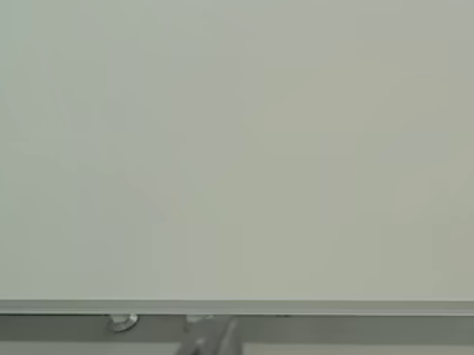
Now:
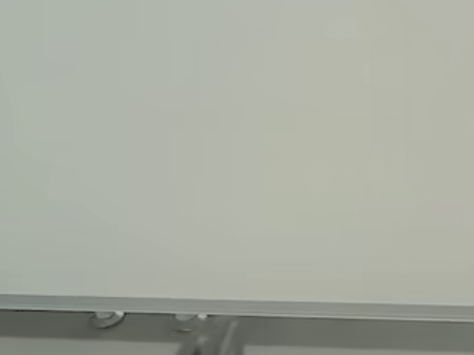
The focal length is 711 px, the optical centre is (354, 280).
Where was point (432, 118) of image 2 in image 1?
[418, 129]
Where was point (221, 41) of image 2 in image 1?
[231, 64]
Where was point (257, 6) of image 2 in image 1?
[263, 34]
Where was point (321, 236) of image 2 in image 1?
[320, 239]
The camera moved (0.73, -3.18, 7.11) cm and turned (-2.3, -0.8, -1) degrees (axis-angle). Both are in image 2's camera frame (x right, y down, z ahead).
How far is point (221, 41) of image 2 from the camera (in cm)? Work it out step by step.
Same point in image 1: (231, 64)
Lens distortion: small
Without the rotation = (231, 64) rotated by (2.3, 0.8, 1) degrees = (244, 31)
Parallax in x = 244 - 221 = 23 px
Pixels from centre = 244 - 354 = -110 px
Depth = (focal length · move right - pixels from centre · move ahead) / parallax = (711 · 0.73 - (-110) · 7.11) / 23 = (519.03 - (-782.1)) / 23 = 1301.13 / 23 = 56.6 cm
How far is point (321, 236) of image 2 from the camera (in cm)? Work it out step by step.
Same point in image 1: (320, 239)
Lens distortion: small
Without the rotation = (320, 239) rotated by (2.3, 0.8, 1) degrees = (331, 210)
Parallax in y = 210 - 236 = -26 px
Pixels from centre = 210 - 280 = -70 px
Depth = (focal length · move down - pixels from centre · move ahead) / parallax = (711 · (-3.18) - (-70) · 7.11) / (-26) = (-2260.98 - (-497.7)) / (-26) = -1763.28 / (-26) = 67.8 cm
